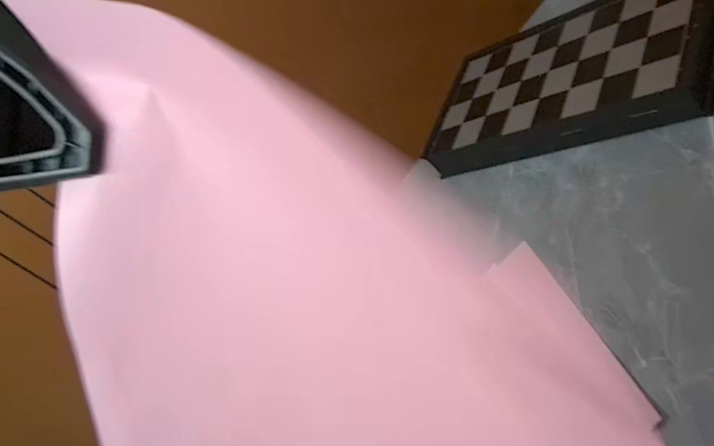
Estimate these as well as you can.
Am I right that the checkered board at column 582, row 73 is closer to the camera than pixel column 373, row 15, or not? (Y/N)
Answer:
Y
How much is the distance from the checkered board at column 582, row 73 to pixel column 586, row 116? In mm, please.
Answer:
56
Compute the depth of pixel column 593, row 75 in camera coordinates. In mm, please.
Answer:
540
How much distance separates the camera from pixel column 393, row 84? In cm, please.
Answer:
80.2
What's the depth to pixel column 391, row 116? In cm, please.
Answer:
81.3
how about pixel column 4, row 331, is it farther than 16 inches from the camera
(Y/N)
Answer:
Y
